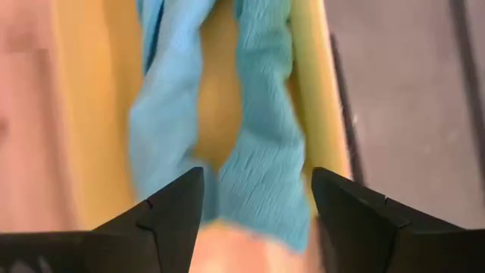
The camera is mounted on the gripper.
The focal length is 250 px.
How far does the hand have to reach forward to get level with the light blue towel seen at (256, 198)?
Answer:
I'd say 3.1 cm.
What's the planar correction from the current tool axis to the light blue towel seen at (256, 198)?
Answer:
Move the gripper 0.1 cm to the left and 3.3 cm down.
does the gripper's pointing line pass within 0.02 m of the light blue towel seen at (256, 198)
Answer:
no
